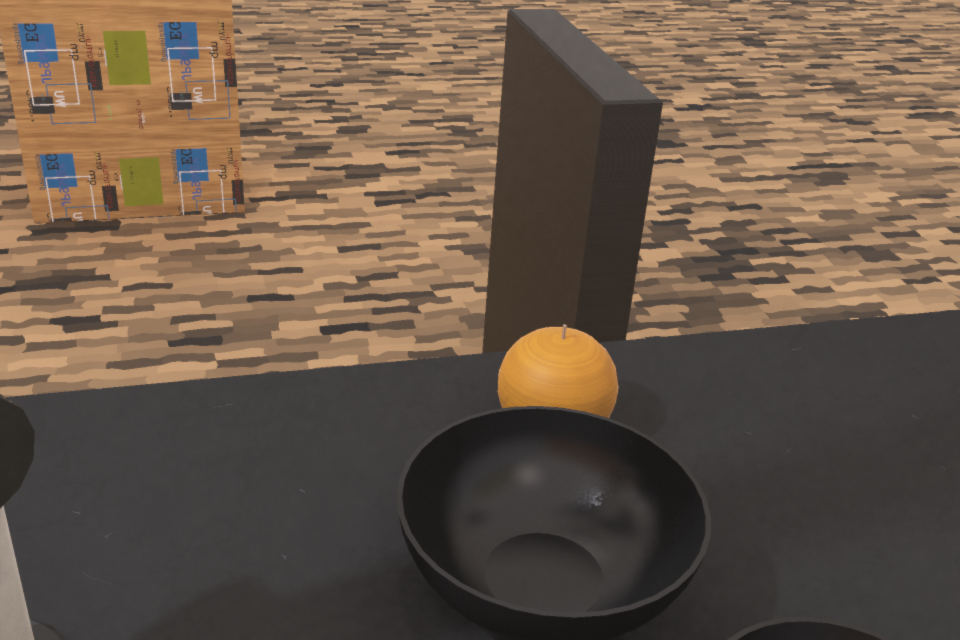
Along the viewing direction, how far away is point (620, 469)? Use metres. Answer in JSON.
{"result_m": 0.65}

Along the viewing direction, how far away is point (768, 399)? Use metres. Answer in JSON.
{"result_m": 0.79}

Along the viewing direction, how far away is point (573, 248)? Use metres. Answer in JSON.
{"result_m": 1.54}

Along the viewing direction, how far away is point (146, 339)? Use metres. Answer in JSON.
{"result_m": 2.11}

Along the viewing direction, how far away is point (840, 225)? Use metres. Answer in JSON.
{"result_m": 2.79}

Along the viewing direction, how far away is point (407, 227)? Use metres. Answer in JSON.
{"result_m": 2.62}

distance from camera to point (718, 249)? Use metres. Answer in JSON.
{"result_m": 2.62}

